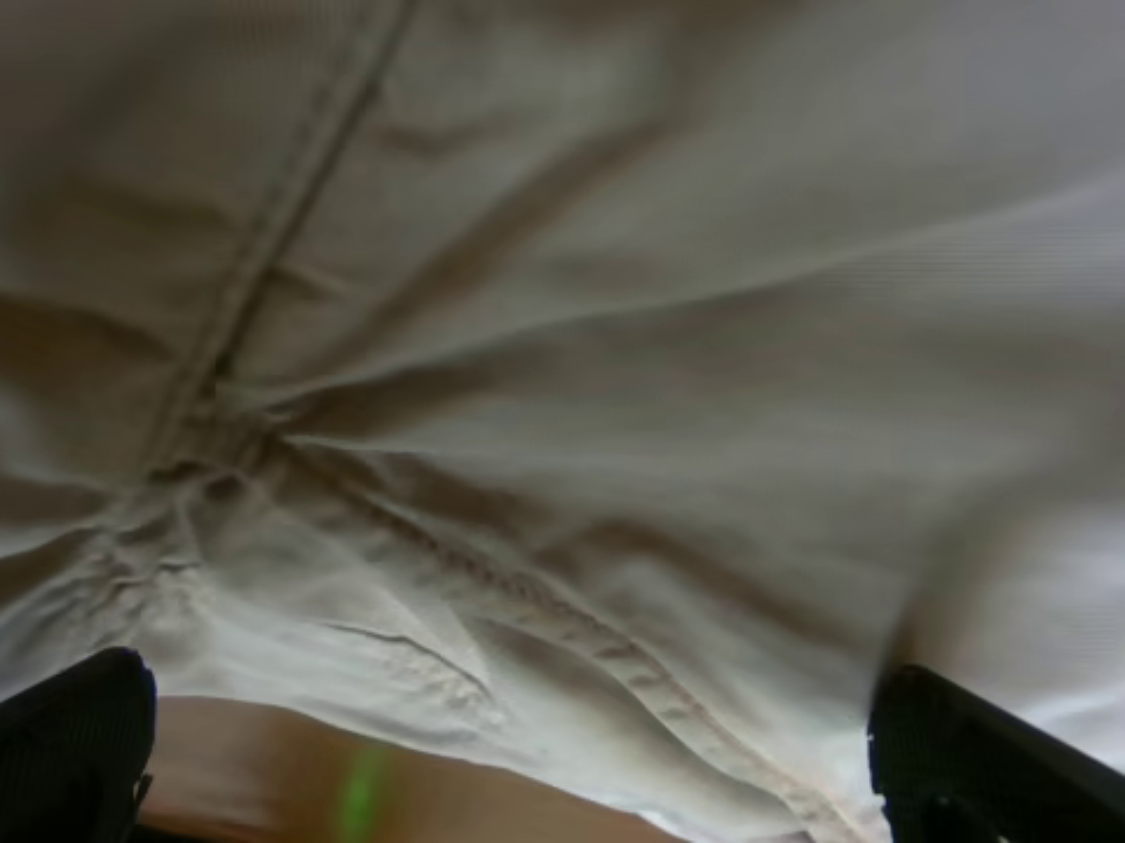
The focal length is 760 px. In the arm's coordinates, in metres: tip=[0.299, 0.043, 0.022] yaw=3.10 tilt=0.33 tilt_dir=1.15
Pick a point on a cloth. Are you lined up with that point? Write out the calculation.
Cloth: pixel (549, 373)
Spot straight below the gripper: (534, 530)
Offset right in the picture: about 0.001 m
Offset up in the picture: about 0.028 m
Picture right, in the arm's axes = (cos(yaw), sin(yaw)) = (cos(3.10), sin(3.10)) = (-0.999, 0.042)
Picture up, in the arm's axes = (-sin(yaw), cos(yaw)) = (-0.042, -0.999)
Move = offset right * picture right + offset up * picture up = 0.001 * (-0.999, 0.042) + 0.028 * (-0.042, -0.999) = (-0.002, -0.028) m
Target = tip + move = (0.299, 0.043) + (-0.002, -0.028) = (0.297, 0.015) m
Length of the move = sqrt((-0.002)^2 + (-0.028)^2) = 0.028 m
Lined up (within 0.02 m)? 0.028 >= 0.02, so no
